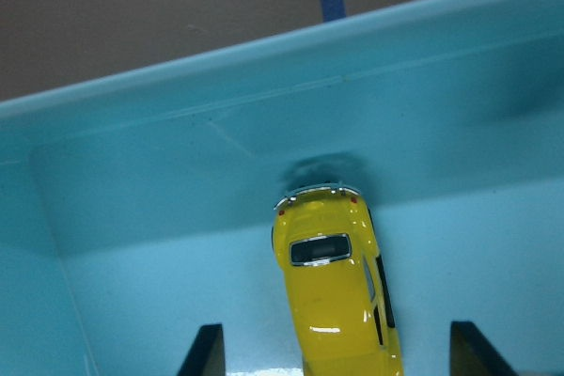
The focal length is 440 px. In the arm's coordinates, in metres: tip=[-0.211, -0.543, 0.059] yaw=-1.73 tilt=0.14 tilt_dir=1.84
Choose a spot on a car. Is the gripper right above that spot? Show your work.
Car: pixel (324, 245)
Where the gripper would land: (338, 307)
Gap right in the picture ≈ -0.006 m
Gap up in the picture ≈ 0.025 m
Picture right, in the arm's axes = (cos(yaw), sin(yaw)) = (cos(-1.73), sin(-1.73)) = (-0.159, -0.987)
Picture up, in the arm's axes = (-sin(yaw), cos(yaw)) = (0.987, -0.159)
Move = gap right × picture right + gap up × picture up = -0.006 × (-0.159, -0.987) + 0.025 × (0.987, -0.159) = (0.026, 0.002) m
New position = tip + move = (-0.211, -0.543) + (0.026, 0.002) = (-0.185, -0.541) m
Distance to move = √(0.026² + 0.002²) = 0.026 m
Lined up (within 0.02 m)? 0.026 ≥ 0.02, so no
